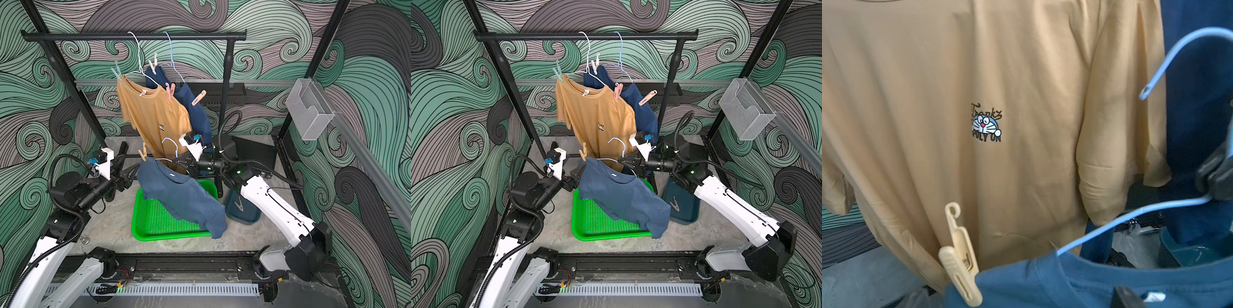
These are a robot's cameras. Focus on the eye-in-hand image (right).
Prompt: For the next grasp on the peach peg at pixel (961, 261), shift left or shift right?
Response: left

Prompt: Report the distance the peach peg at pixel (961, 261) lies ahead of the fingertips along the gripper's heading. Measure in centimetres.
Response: 7.8

